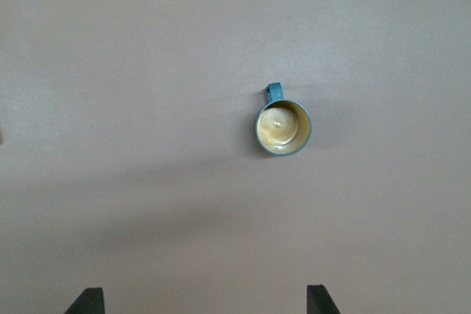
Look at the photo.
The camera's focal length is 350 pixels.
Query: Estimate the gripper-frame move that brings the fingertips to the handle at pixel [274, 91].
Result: 8.2cm right / 13.1cm up / 37.8cm forward
